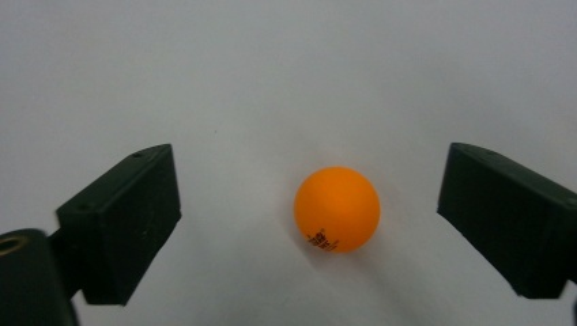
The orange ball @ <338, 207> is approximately 1.5 inches in width.
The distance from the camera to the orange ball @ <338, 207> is 4.9 inches.
